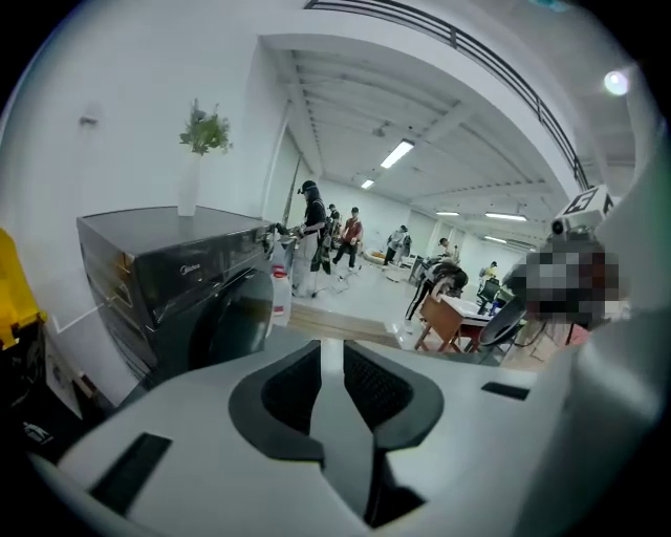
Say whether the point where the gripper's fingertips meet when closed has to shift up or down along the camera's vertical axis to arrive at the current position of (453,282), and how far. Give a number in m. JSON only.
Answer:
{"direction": "down", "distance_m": 0.138}

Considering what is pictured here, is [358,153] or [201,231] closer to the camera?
[201,231]

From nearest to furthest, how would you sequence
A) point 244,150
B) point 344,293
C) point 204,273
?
point 204,273
point 244,150
point 344,293

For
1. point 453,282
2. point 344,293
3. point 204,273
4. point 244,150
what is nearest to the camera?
point 204,273

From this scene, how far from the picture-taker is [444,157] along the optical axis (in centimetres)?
211.1

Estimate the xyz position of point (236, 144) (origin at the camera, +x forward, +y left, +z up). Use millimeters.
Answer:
(1052, 865, 1075)

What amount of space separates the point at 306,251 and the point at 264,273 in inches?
59.72

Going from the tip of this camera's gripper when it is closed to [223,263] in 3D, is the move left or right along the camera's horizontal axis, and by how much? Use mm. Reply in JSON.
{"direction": "left", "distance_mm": 282}

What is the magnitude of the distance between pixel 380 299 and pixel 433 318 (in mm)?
1288

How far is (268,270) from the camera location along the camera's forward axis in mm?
705

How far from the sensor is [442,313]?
57.95 inches

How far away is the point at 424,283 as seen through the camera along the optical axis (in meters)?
2.040

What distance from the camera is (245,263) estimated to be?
0.457 meters

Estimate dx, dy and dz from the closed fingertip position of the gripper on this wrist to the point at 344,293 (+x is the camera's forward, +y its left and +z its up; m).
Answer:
(2.641, -0.157, -0.419)

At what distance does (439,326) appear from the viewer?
1459 millimetres

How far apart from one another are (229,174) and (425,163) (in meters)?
3.300

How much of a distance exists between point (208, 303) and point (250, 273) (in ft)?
0.660

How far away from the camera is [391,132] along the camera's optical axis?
80.11 inches

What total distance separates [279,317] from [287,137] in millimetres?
3071

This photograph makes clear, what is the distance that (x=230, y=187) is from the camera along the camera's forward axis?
1208 mm

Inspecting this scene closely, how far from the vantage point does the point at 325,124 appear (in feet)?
7.600

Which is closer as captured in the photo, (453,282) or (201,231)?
(201,231)

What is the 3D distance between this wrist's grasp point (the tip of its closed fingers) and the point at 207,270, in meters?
0.338

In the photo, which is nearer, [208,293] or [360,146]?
[208,293]

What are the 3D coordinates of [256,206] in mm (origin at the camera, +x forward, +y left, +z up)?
(1851, 1014, 779)

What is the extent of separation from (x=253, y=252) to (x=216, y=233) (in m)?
0.182

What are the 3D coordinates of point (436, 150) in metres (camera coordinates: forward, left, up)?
(2.020, -1.691, 1.932)
